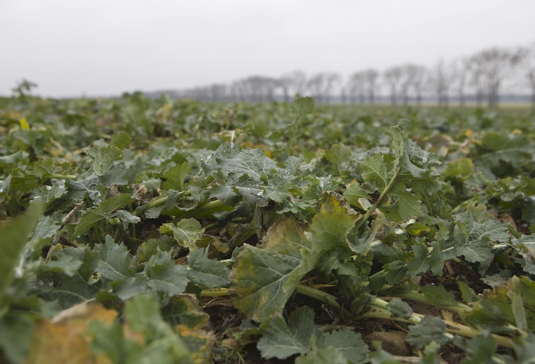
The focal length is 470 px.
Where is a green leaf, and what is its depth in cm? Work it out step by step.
Location: (265, 280)
Opposite edges: (231, 300), (313, 255)
Size in the image = √((313 - 231)² + (300 - 255)²) = 94 px
Actual size ≈ 9.6 cm
Depth = focal length × actual size / size in the image = 470 × 9.6 / 94 = 48.0 cm
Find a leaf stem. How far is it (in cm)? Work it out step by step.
Location: (418, 318)
Opposite edges: (365, 305), (513, 342)
Size in the image = √((513 - 365)² + (342 - 305)²) = 153 px
Actual size ≈ 15.1 cm
Depth = focal length × actual size / size in the image = 470 × 15.1 / 153 = 46.4 cm
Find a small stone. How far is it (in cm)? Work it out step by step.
Location: (390, 342)
Opposite edges: (366, 335), (411, 349)
Size in the image = √((411 - 366)² + (349 - 335)²) = 47 px
Actual size ≈ 4.9 cm
Depth = focal length × actual size / size in the image = 470 × 4.9 / 47 = 49.0 cm
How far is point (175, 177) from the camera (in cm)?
65.3
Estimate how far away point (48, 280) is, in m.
0.436
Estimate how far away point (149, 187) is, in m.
0.671
